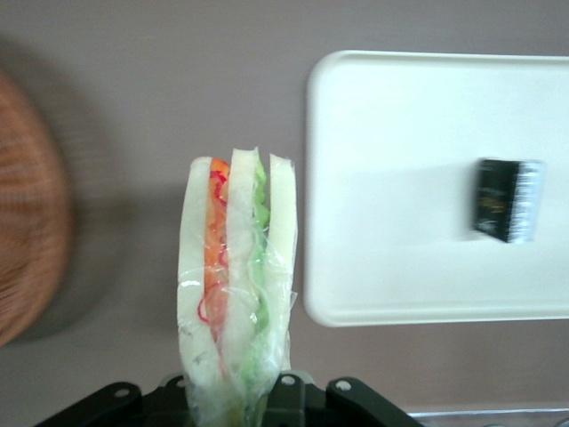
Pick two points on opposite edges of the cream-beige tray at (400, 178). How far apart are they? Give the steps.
Actual size: about 27.0 cm
Edges: (436, 54), (436, 322)
Apparent size = 322 - 54 = 268 px
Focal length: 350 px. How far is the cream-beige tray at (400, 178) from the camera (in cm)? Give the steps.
Distance = focal length * actual size / apparent size = 350 * 27.0 / 268 = 35.3 cm
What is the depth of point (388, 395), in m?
0.383
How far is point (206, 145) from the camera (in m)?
0.323
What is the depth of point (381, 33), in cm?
31.3
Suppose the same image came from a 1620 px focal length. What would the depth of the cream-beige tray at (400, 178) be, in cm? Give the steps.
Distance = focal length * actual size / apparent size = 1620 * 27.0 / 268 = 163.2 cm
